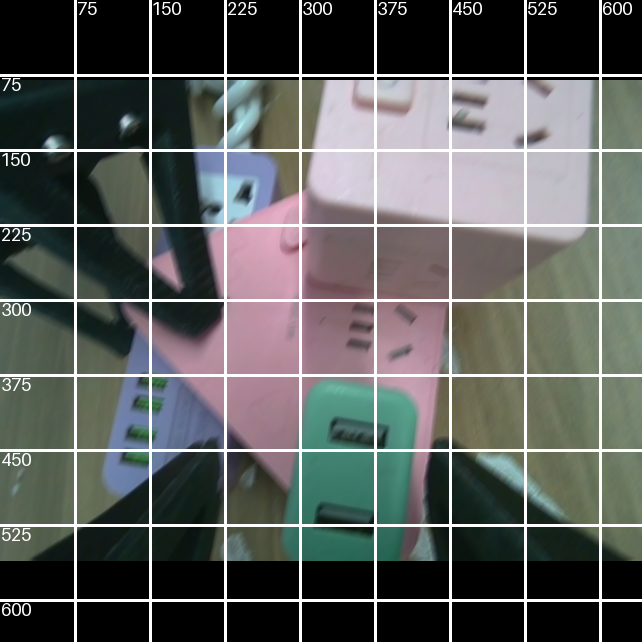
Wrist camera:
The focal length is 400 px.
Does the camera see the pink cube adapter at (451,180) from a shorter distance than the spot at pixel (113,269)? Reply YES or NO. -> YES
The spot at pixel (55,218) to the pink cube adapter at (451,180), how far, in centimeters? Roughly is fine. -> 9 cm
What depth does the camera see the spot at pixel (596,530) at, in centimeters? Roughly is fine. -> 13 cm
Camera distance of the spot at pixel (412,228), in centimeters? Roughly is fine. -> 8 cm
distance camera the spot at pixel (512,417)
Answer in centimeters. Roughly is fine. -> 14 cm
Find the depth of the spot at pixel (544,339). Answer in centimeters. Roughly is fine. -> 15 cm
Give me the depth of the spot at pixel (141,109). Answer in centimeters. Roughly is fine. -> 11 cm
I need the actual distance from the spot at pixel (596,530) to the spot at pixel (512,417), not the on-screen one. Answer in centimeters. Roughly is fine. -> 4 cm
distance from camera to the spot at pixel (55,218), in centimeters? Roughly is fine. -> 9 cm
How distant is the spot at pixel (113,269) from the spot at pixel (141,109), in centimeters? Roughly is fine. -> 4 cm
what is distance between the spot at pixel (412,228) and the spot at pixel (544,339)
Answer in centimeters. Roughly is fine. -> 9 cm
